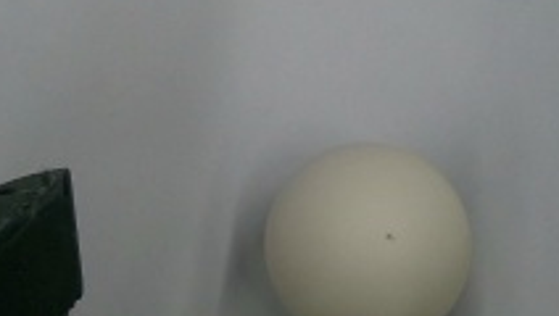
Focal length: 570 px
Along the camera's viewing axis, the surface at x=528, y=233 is 5.2 inches out.
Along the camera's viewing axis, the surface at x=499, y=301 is 5.0 inches out.
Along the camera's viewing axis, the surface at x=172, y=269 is 5.2 inches out.
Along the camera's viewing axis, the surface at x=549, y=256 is 5.1 inches out.
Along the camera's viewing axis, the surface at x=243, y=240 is 5.2 inches out.
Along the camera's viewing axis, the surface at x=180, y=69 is 5.6 inches out.
